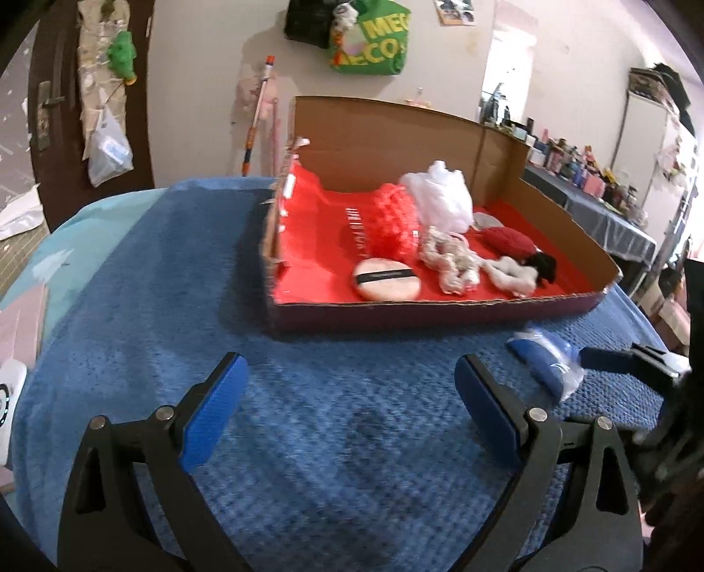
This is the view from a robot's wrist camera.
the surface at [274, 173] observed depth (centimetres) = 123.3
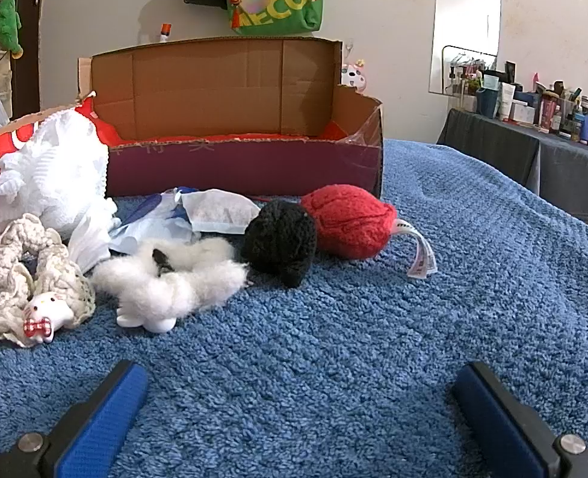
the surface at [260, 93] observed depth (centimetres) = 46.2
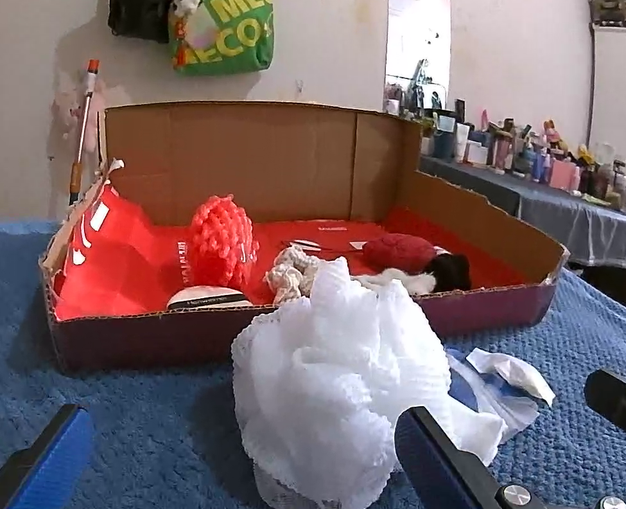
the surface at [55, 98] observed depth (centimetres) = 106.9
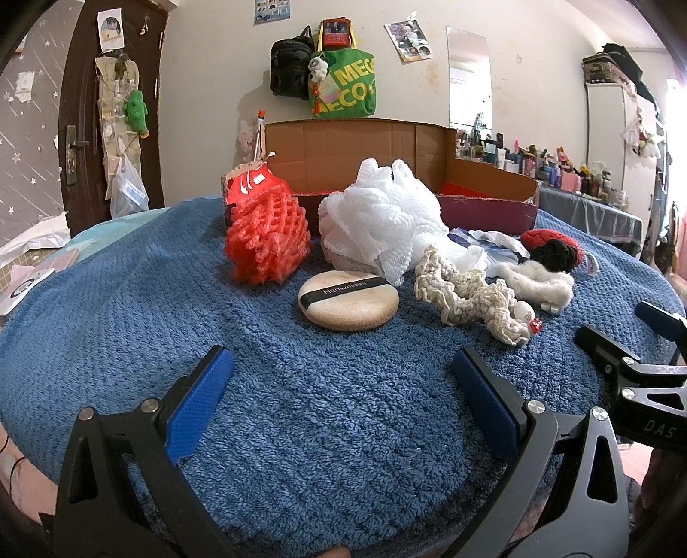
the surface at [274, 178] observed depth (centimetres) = 42.3
